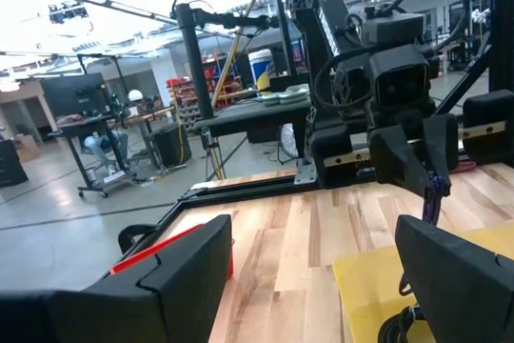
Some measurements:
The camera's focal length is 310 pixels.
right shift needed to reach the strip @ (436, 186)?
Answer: Yes
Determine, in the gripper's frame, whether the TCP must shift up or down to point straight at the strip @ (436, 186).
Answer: down
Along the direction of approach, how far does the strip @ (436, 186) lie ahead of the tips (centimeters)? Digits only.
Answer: 11.7
